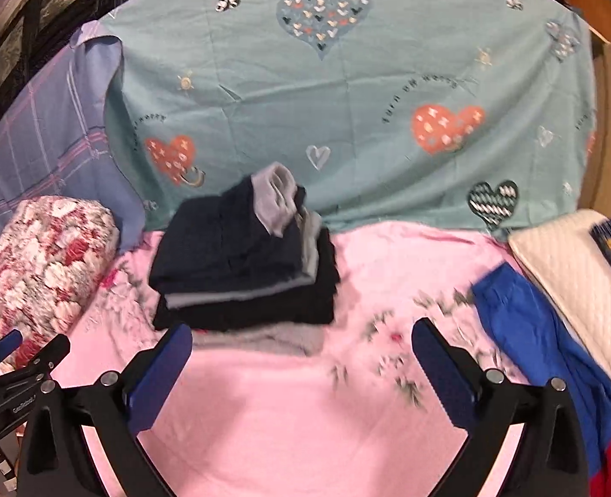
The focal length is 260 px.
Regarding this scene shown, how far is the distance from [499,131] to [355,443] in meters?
0.63

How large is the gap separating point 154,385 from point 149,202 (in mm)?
714

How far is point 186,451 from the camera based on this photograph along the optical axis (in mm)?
249

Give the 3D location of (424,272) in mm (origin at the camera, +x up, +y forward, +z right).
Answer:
(-45, 458, 223)

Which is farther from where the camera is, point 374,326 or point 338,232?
point 338,232

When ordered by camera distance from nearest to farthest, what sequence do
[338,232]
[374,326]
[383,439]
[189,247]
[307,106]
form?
[383,439] < [189,247] < [374,326] < [307,106] < [338,232]

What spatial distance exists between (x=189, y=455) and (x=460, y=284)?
1.704 ft

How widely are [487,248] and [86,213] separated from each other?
94.3 cm

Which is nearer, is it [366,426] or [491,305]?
[366,426]

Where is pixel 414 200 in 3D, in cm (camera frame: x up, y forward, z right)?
(10.2, 52.7, 23.3)

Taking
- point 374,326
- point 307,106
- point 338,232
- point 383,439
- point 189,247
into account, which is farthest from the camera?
point 338,232

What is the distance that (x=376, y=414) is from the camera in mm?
285

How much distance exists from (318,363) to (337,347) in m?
0.04

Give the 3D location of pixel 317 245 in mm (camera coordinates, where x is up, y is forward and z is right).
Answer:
(4, 368, 16)

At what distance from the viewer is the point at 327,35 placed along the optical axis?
1.188 feet

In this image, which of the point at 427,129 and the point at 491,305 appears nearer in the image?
the point at 491,305

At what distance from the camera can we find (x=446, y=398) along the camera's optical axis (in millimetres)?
74

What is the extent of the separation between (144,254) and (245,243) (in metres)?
0.42

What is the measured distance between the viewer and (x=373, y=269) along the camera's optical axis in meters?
0.48

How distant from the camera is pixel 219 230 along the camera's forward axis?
35.1cm

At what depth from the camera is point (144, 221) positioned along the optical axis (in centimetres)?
55.7

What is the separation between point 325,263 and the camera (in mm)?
346

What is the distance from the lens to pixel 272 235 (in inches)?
12.31
